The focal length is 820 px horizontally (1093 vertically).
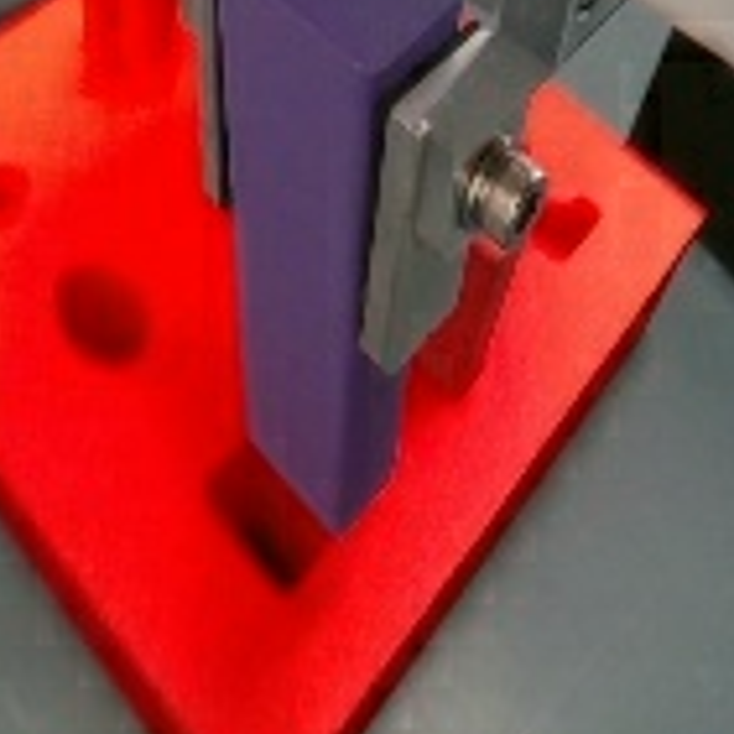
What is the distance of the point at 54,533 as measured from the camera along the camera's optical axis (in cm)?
21.7

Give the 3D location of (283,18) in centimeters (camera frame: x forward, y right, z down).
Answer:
(11.3, -1.2, -3.6)

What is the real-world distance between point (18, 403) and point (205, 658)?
8.3 centimetres

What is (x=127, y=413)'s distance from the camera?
0.238 metres

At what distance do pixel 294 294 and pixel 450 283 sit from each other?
27 millimetres

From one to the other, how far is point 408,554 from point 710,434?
158 mm

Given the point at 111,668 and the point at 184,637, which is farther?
the point at 111,668

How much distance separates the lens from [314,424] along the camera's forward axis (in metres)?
0.162

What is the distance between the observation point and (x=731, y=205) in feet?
1.186

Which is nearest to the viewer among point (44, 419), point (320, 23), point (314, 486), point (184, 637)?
point (320, 23)

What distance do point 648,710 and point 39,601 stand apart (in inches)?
7.98

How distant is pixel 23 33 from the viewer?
304 mm

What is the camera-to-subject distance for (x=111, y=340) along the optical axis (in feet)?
0.890

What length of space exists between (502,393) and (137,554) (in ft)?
0.388

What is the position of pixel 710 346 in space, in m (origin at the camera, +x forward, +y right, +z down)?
(0.353, 0.140, -0.006)

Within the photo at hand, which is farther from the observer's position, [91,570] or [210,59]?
[91,570]

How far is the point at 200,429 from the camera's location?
0.240 metres

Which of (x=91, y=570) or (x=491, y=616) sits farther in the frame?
(x=491, y=616)

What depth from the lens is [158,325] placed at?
254mm

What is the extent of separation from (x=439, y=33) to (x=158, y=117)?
0.665 ft

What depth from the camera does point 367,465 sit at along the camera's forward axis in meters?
0.174

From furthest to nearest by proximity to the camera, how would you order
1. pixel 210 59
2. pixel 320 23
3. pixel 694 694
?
pixel 694 694
pixel 210 59
pixel 320 23

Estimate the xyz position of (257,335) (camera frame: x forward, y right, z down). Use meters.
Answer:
(0.162, -0.022, -0.005)
